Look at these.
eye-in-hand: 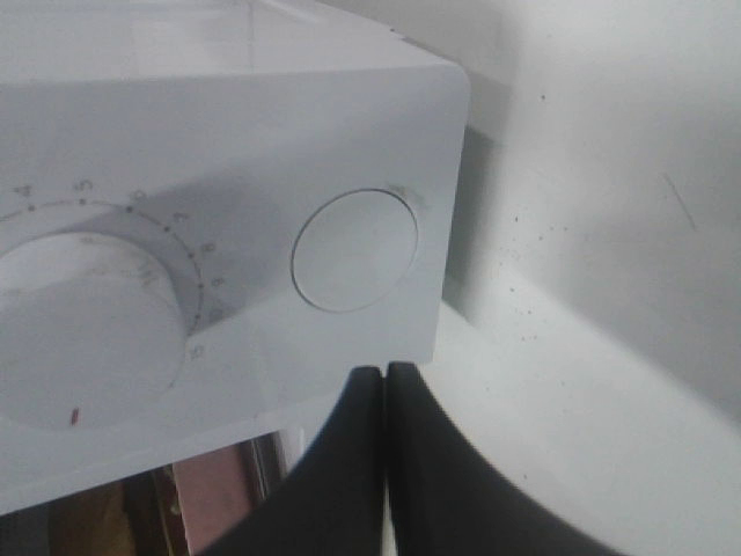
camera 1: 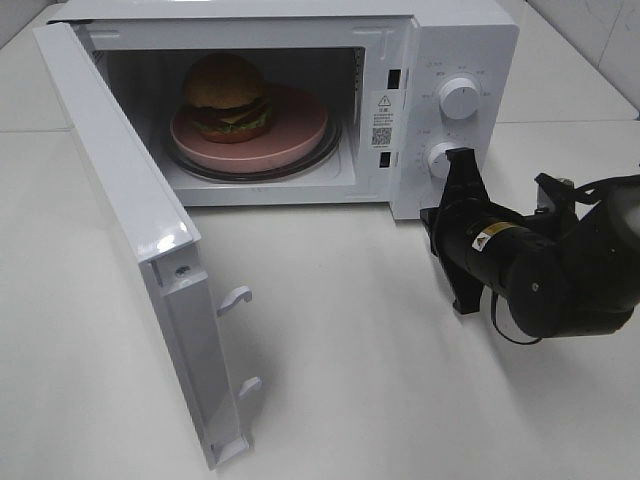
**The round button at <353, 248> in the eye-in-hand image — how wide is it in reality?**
about 36 mm

